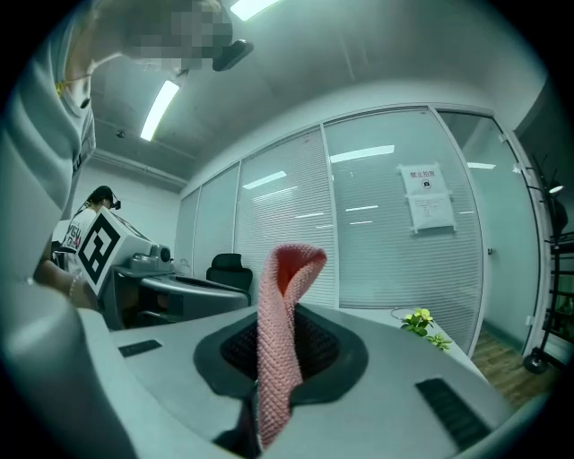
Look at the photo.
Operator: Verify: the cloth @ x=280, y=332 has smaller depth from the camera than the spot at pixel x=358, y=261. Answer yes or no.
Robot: Yes
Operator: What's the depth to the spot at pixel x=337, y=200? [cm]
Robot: 93.3 centimetres
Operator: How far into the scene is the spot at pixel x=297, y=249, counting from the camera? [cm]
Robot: 10.3 centimetres
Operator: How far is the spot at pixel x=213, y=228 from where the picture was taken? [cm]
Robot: 166.6 centimetres
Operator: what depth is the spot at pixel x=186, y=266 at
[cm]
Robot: 198.6 centimetres
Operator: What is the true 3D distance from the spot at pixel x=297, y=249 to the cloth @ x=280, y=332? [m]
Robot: 0.058 metres
